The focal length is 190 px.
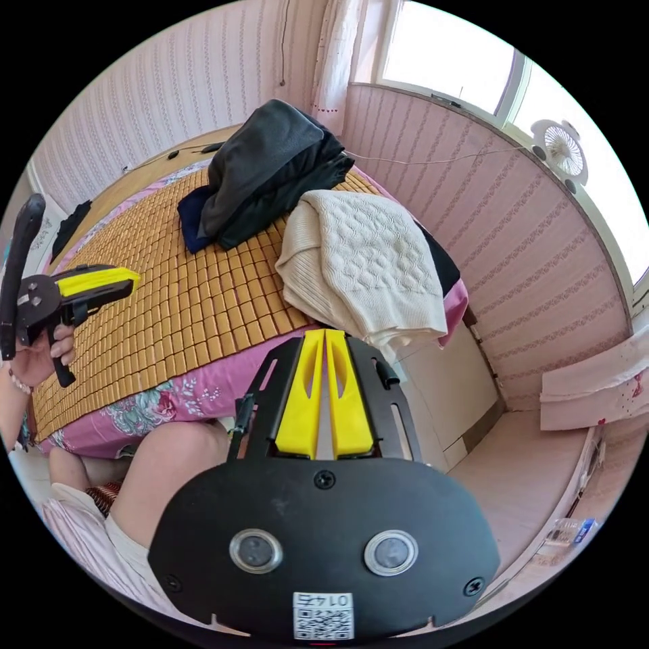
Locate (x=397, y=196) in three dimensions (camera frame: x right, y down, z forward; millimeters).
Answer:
(553, -985, 1126)

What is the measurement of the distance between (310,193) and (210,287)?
1.030 ft

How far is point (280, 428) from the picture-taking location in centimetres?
6.4

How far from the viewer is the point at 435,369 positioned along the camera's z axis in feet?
3.288

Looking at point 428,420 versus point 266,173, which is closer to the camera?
point 266,173

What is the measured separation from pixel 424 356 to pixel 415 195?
1.054 meters

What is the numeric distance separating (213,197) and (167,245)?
0.212 m

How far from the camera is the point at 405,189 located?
1030 mm

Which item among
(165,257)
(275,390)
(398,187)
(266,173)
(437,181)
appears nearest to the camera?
(275,390)

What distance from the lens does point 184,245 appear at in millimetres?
434

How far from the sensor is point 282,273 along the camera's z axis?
372mm

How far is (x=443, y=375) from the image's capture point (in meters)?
0.991

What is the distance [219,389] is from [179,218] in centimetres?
60.4

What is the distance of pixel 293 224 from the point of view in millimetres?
358

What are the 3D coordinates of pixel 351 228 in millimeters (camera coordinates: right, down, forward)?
(58, -206, 347)

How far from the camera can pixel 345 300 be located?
0.325 meters

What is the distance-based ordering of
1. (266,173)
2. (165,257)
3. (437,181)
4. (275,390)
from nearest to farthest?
(275,390) → (266,173) → (165,257) → (437,181)

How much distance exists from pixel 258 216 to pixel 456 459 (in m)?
1.499

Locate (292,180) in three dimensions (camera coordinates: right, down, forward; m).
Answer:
(-0.073, -0.367, 0.375)

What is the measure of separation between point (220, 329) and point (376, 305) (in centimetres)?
31.3

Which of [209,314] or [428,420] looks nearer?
[209,314]

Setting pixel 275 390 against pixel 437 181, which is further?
pixel 437 181

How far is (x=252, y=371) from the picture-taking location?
1.131 ft
